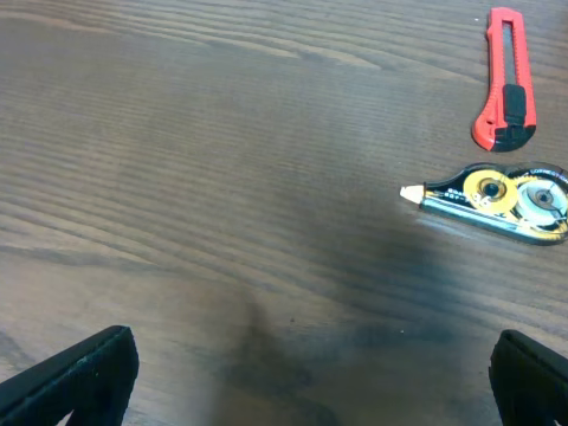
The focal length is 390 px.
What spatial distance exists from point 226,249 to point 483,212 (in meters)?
0.15

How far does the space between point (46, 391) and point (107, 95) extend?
0.32 m

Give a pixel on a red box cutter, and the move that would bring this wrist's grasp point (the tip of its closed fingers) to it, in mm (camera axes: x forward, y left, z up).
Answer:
(505,81), offset (177, -158, 132)

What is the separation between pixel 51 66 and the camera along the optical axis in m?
0.37

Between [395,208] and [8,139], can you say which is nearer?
[395,208]

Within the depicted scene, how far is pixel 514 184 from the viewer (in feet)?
0.71

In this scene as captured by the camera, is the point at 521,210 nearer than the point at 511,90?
Yes

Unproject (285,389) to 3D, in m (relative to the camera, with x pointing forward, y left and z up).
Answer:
(0.187, -0.001, -0.086)

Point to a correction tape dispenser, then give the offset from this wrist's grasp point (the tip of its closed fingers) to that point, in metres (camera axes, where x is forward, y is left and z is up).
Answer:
(511,198), offset (0.118, -0.126, 0.042)

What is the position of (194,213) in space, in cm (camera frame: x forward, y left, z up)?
(25.6, 5.8, 0.0)

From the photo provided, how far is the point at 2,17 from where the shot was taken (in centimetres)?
41.0

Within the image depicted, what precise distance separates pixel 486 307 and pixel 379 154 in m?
0.12

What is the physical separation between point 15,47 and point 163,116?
19.6 cm

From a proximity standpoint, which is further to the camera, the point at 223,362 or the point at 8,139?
the point at 8,139

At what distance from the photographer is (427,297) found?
0.21 m

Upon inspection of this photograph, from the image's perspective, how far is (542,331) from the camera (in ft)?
0.62

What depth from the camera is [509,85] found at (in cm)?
25.0

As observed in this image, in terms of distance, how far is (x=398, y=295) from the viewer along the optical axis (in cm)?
20.9

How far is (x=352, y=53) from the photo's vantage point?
0.34m
